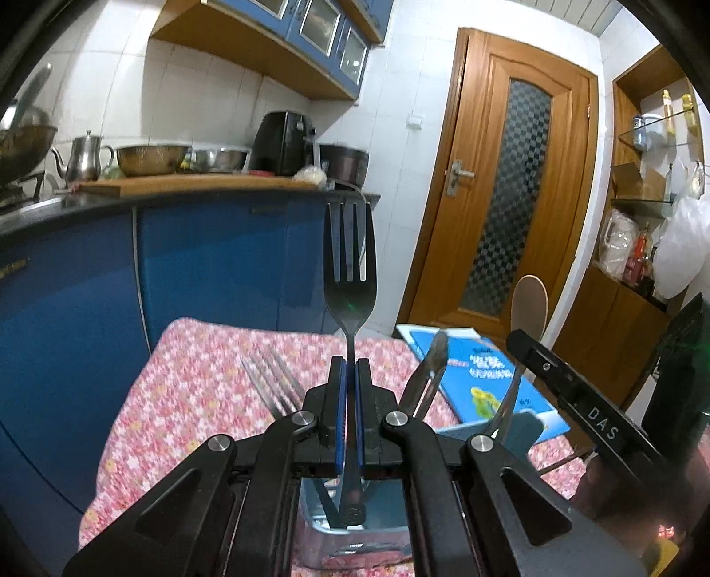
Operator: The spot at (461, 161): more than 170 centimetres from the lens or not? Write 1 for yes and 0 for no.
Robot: 0
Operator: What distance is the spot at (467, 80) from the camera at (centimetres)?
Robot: about 94.2 centimetres
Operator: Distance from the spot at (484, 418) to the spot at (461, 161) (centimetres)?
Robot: about 118.7 centimetres
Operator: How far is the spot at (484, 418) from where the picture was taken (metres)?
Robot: about 0.298 metres
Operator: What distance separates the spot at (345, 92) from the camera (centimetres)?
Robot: about 113.3 centimetres
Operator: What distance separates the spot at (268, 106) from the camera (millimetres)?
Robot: about 1064 millimetres
